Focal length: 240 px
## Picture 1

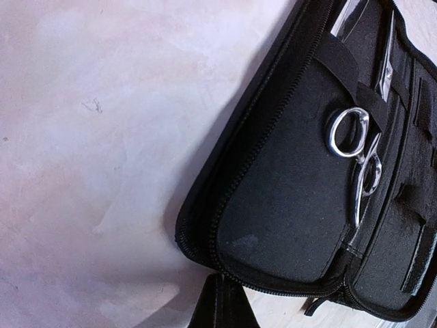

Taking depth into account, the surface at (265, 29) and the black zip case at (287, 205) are 8 cm apart.
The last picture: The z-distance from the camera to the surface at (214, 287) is 8 cm.
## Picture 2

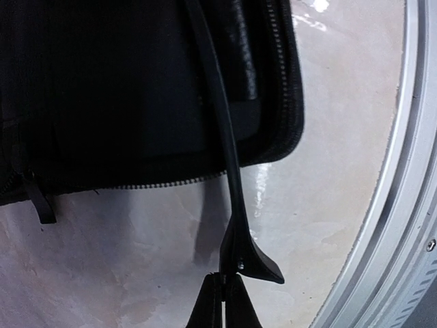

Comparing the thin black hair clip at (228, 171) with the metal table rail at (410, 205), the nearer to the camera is the thin black hair clip.
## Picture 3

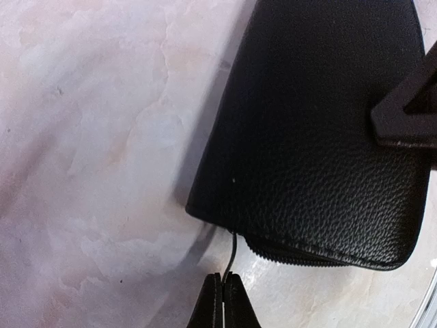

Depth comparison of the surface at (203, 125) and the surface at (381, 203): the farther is the surface at (203, 125).
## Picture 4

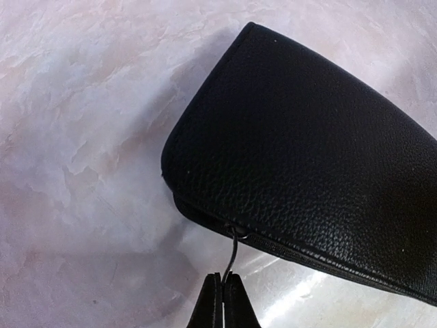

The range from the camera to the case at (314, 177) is 9 cm.
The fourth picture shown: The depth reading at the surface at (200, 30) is 14 cm.
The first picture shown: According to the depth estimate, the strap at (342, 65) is 11 cm from the camera.
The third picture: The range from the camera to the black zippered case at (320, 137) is 9 cm.
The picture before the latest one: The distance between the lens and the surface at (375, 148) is 9 cm.
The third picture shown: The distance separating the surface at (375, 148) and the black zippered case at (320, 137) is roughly 3 cm.
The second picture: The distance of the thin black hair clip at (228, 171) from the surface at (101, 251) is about 7 cm.
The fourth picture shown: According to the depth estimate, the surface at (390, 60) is 15 cm from the camera.
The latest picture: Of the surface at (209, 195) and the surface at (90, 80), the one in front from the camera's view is the surface at (209, 195).
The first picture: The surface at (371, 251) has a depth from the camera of 13 cm.
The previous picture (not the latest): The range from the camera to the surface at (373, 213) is 8 cm.
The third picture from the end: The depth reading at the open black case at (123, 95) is 8 cm.
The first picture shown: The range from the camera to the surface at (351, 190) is 12 cm.
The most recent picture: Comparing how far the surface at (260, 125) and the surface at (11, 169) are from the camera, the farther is the surface at (11, 169).
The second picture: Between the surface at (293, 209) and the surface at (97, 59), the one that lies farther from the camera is the surface at (293, 209).
